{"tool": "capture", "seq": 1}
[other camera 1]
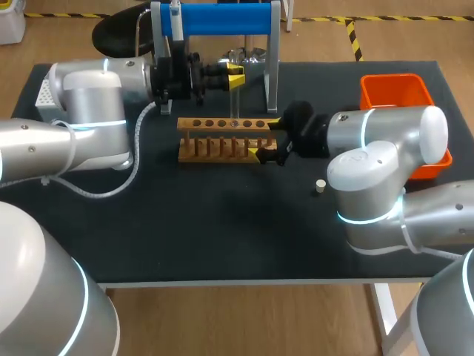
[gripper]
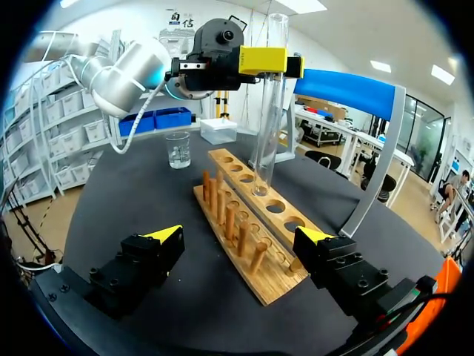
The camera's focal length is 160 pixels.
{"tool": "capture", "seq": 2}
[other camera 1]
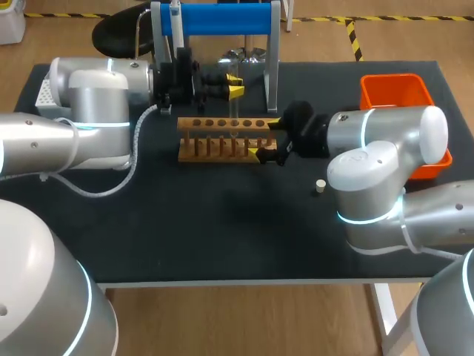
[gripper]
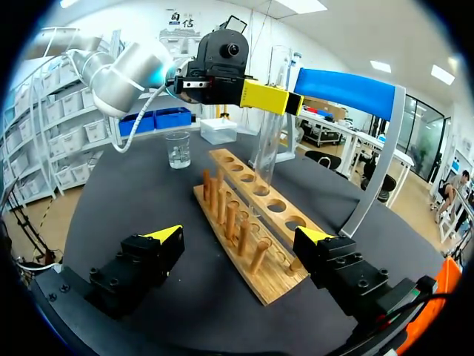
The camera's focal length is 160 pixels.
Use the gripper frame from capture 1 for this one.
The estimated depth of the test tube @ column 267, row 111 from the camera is 132 millimetres.
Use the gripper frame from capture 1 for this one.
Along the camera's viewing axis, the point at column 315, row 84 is 253 millimetres out.
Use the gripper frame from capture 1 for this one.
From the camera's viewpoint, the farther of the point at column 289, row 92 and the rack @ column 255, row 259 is the point at column 289, row 92.
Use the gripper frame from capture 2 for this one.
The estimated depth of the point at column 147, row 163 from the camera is 399 millimetres.
